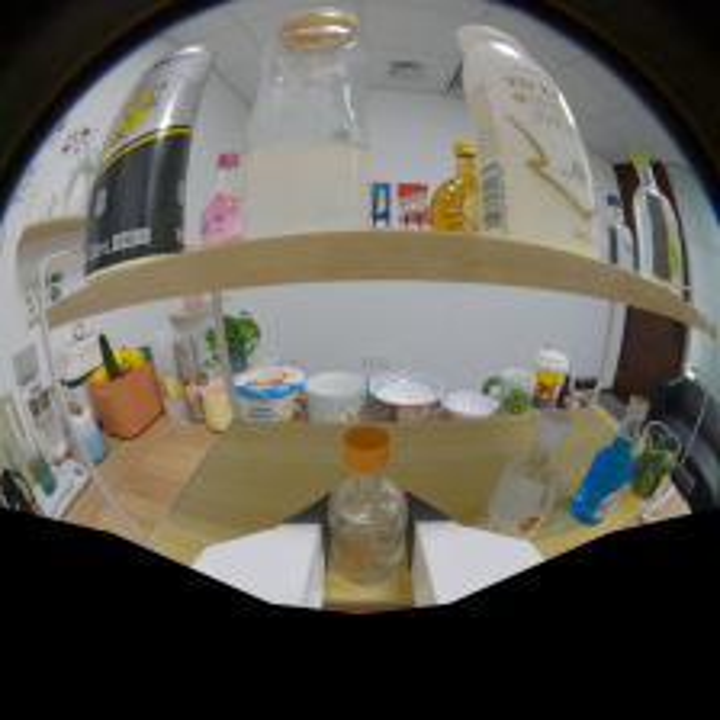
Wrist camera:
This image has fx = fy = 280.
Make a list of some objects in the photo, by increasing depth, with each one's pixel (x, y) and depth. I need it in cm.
1. clear glass bottle: [528, 486]; 11.1 cm
2. yellow glass bottle: [454, 207]; 16.4 cm
3. pink bottle: [223, 216]; 16.8 cm
4. white bowl: [332, 396]; 49.2 cm
5. white plastic bottle: [162, 345]; 51.2 cm
6. white bowl: [403, 393]; 56.0 cm
7. white bowl: [467, 403]; 57.1 cm
8. green potted plant: [242, 335]; 123.3 cm

